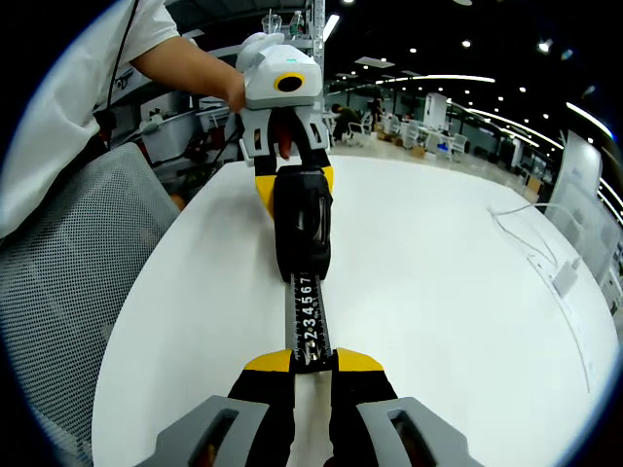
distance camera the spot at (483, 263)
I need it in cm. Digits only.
19.9
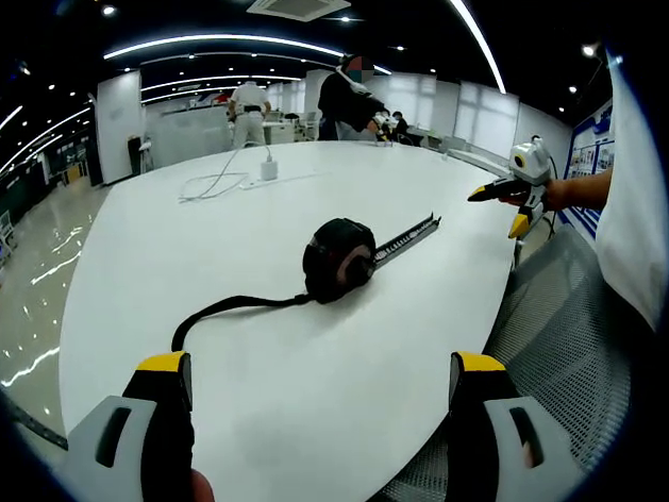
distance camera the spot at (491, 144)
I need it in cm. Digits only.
394.7
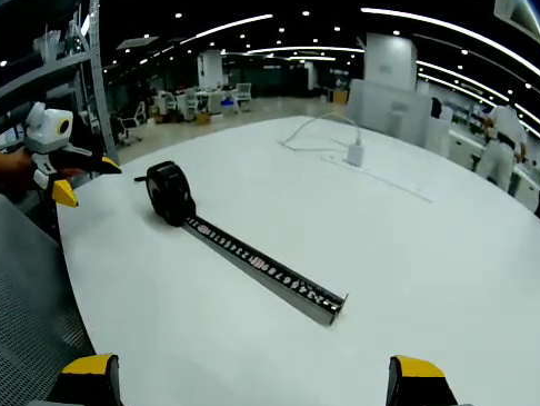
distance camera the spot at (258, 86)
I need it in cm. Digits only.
527.0
